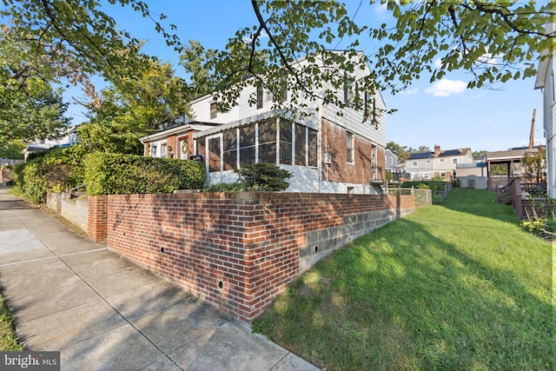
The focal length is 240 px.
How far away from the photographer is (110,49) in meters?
5.02

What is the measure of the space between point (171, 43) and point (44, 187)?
9.15 meters

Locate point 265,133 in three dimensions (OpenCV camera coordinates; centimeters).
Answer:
(-48, -200, 937)

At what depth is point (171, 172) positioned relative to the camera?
9.66 m

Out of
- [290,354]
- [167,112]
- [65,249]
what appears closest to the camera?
[290,354]

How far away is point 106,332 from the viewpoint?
9.31ft

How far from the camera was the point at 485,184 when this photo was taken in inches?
1077

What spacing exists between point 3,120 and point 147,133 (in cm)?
711

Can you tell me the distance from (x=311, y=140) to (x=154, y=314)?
8147 millimetres

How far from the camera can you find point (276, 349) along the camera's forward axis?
2688 millimetres

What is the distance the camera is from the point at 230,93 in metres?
5.31

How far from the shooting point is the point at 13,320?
2941 mm

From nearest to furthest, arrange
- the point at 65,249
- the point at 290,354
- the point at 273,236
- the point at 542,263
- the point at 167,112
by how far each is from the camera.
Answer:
1. the point at 290,354
2. the point at 273,236
3. the point at 542,263
4. the point at 65,249
5. the point at 167,112

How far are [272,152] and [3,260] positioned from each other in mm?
7206

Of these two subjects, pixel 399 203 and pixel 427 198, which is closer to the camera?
pixel 399 203

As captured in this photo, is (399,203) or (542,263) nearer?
(542,263)

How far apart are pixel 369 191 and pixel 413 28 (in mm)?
11842

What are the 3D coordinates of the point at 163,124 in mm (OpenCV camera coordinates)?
(-9122, -4856, 19469)

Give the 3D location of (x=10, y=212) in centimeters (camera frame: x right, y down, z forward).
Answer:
(-979, 99, 894)

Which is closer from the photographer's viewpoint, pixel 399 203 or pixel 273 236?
pixel 273 236

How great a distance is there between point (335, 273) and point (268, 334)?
153 centimetres

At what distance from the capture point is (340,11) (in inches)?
140

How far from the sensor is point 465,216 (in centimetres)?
819
